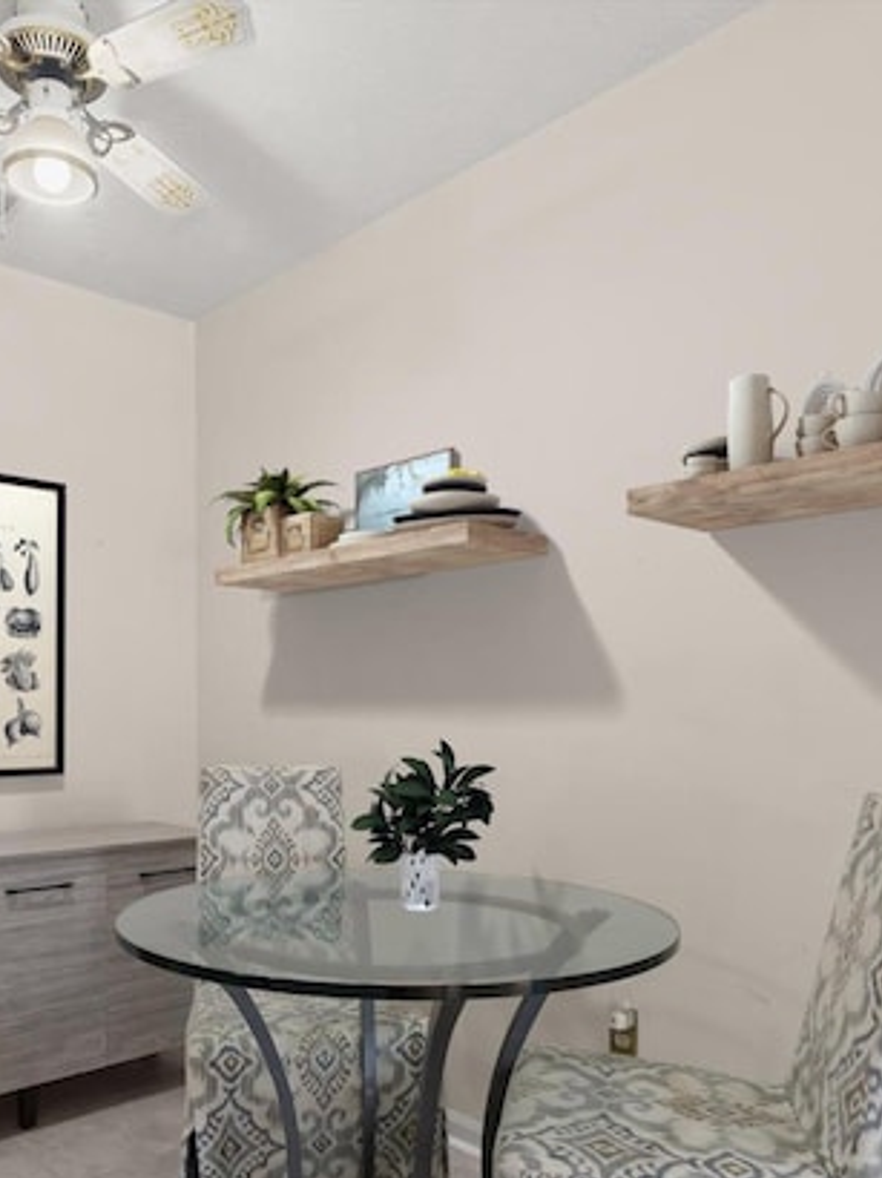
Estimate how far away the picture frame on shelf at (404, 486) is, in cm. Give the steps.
Edges: (353, 492), (461, 462)
Real size ≈ 35.0 cm
Size in pixels = √((461 - 353)² + (492 - 462)²) = 112 px
Focal length ≈ 970 px
Distance = focal length × real size / size in pixels = 970 × 35.0 / 112 = 303.1 cm
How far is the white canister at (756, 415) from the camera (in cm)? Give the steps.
Edges: (758, 373), (756, 466)
Real size ≈ 18.5 cm
Size in pixels = √((758 - 756)² + (466 - 373)²) = 93 px
Distance = focal length × real size / size in pixels = 970 × 18.5 / 93 = 193.0 cm
